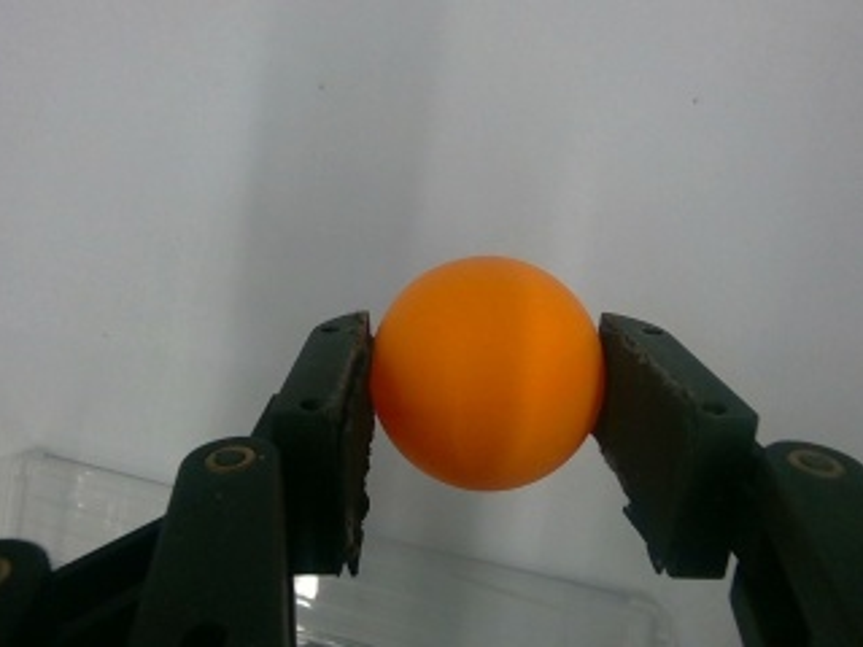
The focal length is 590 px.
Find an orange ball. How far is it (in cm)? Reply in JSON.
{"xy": [486, 370], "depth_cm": 7.9}
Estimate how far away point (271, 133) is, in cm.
21.5
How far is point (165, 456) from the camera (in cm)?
22.6
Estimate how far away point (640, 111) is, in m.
0.19
